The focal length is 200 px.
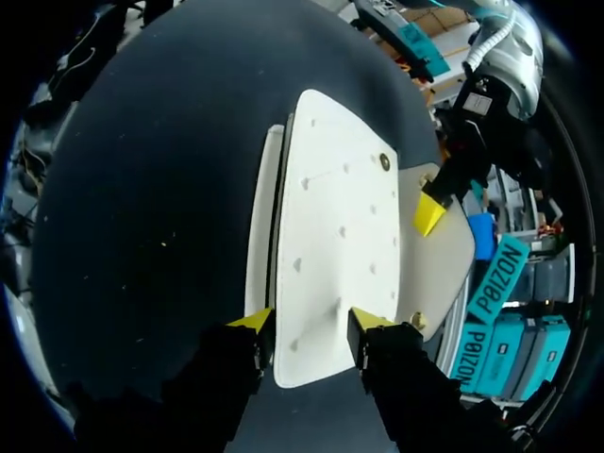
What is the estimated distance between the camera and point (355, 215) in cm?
14.8

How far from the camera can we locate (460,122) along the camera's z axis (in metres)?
0.127

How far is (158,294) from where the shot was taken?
103 millimetres

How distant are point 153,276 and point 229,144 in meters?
0.116

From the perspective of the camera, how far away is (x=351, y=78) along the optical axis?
25.2cm

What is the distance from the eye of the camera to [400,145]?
306mm

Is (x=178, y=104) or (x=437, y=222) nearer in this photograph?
(x=178, y=104)

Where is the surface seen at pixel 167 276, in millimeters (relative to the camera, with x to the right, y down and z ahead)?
(-100, 29, 109)

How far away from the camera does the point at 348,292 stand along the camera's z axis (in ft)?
0.434

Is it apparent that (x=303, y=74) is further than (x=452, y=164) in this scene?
Yes

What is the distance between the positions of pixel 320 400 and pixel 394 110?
488mm

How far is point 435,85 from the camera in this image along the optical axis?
204.0 centimetres

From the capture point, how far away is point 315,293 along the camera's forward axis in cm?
11.5

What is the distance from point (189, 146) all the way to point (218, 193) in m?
0.047

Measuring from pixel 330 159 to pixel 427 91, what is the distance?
3594 millimetres

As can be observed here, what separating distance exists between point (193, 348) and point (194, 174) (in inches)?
5.12

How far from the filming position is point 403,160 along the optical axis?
11.93 inches

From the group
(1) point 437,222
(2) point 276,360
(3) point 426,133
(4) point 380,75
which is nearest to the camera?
(2) point 276,360

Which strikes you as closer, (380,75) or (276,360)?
(276,360)

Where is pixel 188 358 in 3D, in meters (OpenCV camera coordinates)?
(-0.093, 0.092, 0.107)

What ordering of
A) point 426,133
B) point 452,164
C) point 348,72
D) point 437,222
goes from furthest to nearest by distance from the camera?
point 426,133 > point 348,72 > point 437,222 > point 452,164

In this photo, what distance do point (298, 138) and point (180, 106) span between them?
0.366 ft

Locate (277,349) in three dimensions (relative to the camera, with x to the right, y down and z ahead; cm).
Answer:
(-1.9, 6.3, 9.6)
